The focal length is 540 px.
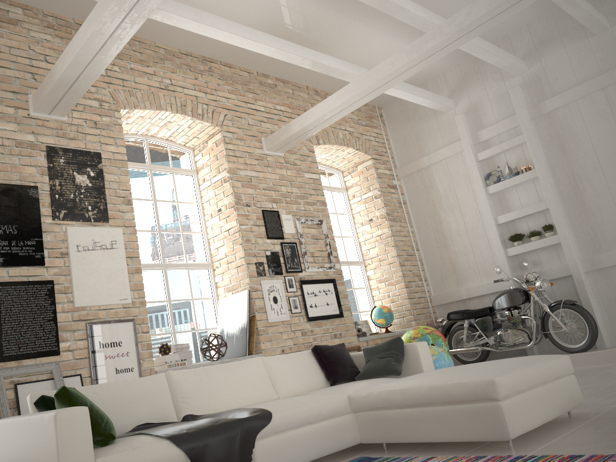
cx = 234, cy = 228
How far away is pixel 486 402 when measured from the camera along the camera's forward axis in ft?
10.1

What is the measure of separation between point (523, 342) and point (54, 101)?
21.7 feet

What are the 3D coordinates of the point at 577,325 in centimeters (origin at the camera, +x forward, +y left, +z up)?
(682, -436, -124)

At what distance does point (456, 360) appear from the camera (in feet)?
27.7

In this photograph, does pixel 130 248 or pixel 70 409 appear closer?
pixel 70 409

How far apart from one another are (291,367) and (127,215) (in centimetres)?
233

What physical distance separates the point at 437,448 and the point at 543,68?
6.31m

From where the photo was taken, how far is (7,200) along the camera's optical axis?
4870 millimetres

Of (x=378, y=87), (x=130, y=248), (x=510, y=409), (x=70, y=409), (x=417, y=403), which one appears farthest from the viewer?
(x=378, y=87)

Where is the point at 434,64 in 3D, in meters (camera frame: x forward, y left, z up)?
(8.46, -3.16, 2.59)

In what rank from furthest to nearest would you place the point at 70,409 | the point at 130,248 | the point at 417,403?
the point at 130,248
the point at 417,403
the point at 70,409

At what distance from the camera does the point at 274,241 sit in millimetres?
6881

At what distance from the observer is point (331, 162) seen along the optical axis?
910 cm

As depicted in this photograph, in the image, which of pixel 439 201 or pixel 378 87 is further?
pixel 439 201

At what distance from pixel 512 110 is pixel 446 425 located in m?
6.17

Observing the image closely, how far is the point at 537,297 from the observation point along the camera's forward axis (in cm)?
708

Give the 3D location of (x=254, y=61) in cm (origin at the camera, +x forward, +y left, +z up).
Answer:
(748, -28, 233)

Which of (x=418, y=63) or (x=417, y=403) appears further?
(x=418, y=63)

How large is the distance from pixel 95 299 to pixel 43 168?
137cm

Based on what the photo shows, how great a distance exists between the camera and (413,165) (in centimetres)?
906

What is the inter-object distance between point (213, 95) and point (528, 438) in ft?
17.2

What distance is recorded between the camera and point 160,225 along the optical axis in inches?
264

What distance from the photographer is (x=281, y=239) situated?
6952 mm
